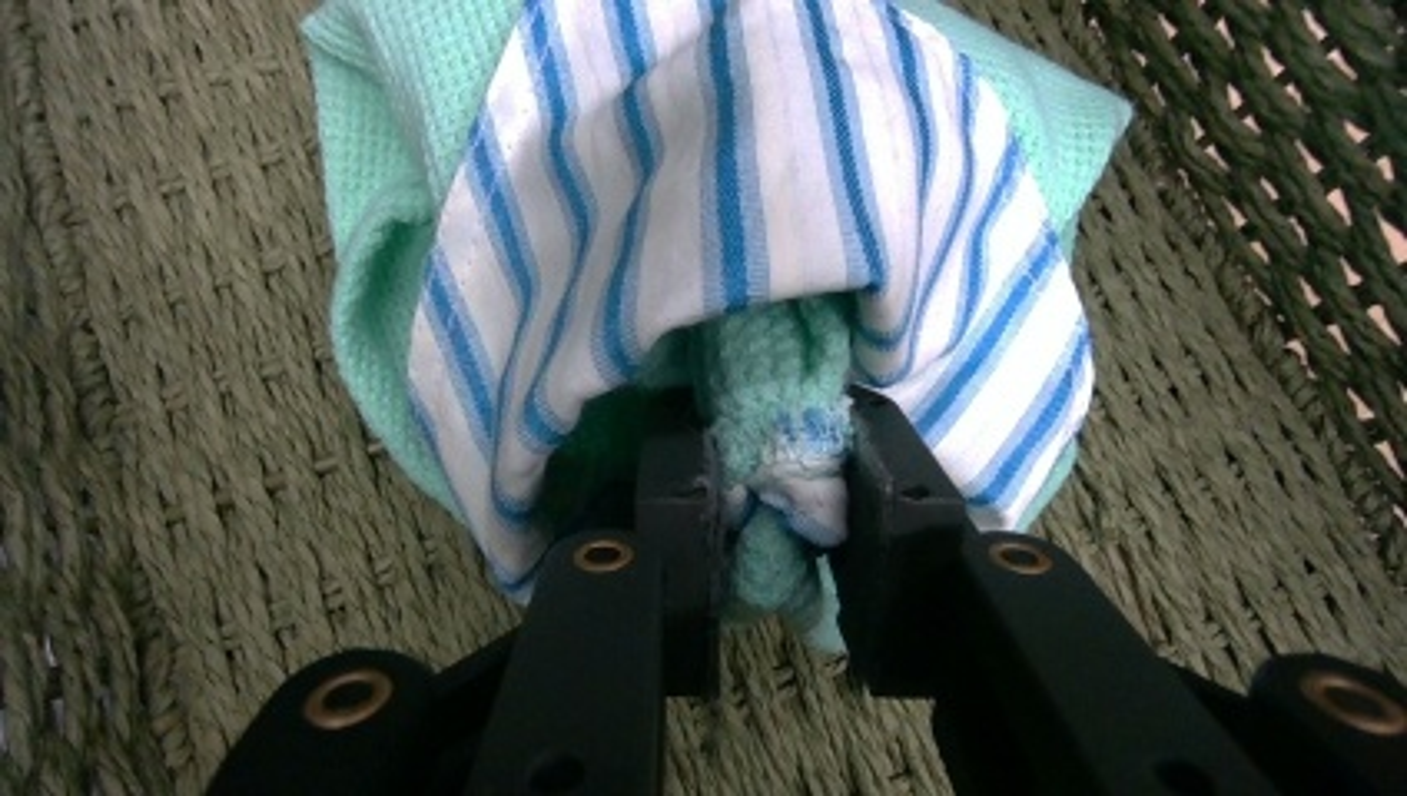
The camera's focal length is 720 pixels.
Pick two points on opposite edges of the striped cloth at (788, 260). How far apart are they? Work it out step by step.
True size ≈ 8.3 cm
Opposite edges: (420, 308), (1048, 227)
Size in the image = sqrt((1048 - 420)^2 + (308 - 227)^2) = 633 px
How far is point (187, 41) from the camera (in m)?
0.175
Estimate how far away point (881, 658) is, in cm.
7.9
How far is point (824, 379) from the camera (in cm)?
8.9
